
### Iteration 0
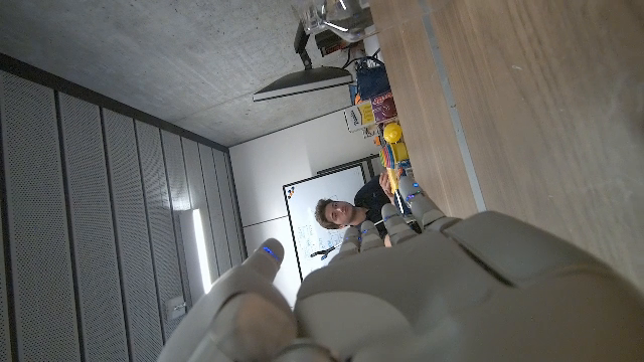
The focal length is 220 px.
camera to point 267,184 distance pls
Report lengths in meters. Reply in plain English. The estimated depth of point 267,184 from the camera is 2.5 m.
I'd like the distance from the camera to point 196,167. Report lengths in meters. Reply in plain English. From the lens, point 196,167 is about 2.1 m away.
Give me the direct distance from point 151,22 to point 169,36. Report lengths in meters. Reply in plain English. As the crow flies, point 151,22 to point 169,36 is 0.1 m.

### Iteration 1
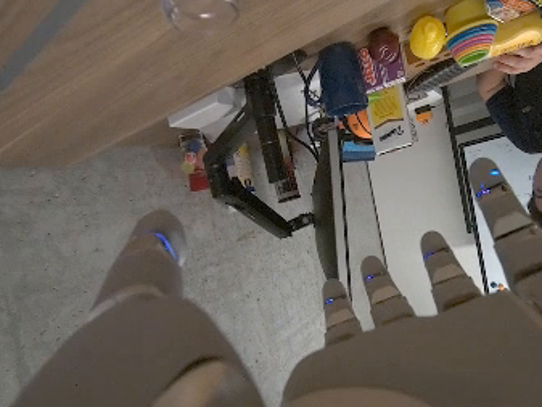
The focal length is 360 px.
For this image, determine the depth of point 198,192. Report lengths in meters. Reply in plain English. Point 198,192 sits 1.1 m from the camera.
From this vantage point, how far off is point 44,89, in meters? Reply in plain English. Point 44,89 is at a depth of 0.5 m.
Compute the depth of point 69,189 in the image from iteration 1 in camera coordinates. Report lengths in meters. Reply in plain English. Point 69,189 in the image from iteration 1 sits 0.9 m from the camera.
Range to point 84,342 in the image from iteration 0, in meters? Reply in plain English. The range from the camera to point 84,342 in the image from iteration 0 is 1.1 m.
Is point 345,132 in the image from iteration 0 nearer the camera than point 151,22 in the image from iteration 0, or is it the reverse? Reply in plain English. In the depth comparison of point 345,132 in the image from iteration 0 and point 151,22 in the image from iteration 0, the closer one is point 151,22 in the image from iteration 0.
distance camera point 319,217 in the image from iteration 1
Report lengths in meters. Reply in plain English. Relative to the camera, point 319,217 in the image from iteration 1 sits at a depth of 0.9 m.
